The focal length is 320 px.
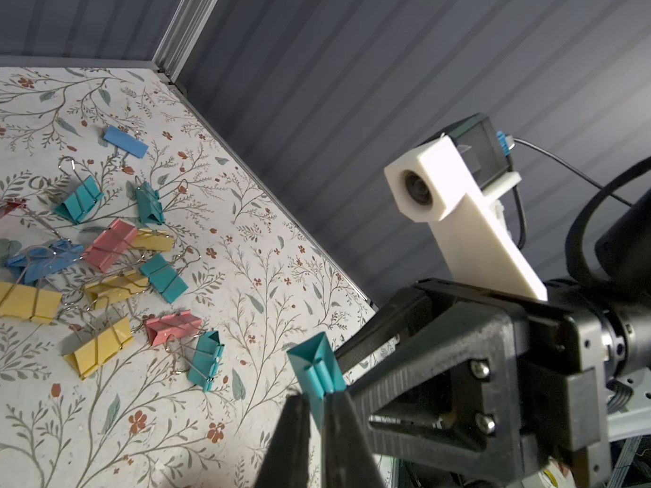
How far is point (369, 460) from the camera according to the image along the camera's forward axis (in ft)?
0.23

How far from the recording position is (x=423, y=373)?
12.9cm

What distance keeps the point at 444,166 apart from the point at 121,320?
0.991 ft

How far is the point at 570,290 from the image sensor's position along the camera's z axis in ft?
0.57

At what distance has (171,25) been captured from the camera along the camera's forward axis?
0.58m

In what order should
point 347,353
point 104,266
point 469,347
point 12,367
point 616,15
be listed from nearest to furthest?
point 469,347
point 347,353
point 12,367
point 104,266
point 616,15

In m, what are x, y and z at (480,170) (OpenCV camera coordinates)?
(0.070, -0.032, 0.145)

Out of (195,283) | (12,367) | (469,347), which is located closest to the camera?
(469,347)

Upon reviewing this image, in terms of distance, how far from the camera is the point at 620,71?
48.0 centimetres

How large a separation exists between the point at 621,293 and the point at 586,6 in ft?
1.64

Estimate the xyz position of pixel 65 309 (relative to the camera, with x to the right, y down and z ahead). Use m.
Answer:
(-0.235, 0.055, 0.281)

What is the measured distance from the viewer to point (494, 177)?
5.82 inches

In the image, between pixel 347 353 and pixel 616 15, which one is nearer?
pixel 347 353

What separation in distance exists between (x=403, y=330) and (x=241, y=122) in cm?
60.4

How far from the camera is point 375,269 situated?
726 mm

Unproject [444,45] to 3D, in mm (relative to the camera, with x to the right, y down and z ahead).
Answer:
(194, -306, 516)

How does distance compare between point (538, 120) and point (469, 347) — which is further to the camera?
point (538, 120)

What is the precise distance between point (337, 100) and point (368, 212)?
21.9 centimetres

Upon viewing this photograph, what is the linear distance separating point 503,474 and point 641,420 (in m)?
0.36

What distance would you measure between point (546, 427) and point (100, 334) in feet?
1.04

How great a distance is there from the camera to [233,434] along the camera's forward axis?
0.33 meters

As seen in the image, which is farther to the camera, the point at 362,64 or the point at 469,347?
the point at 362,64

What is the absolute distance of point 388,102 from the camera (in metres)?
0.57
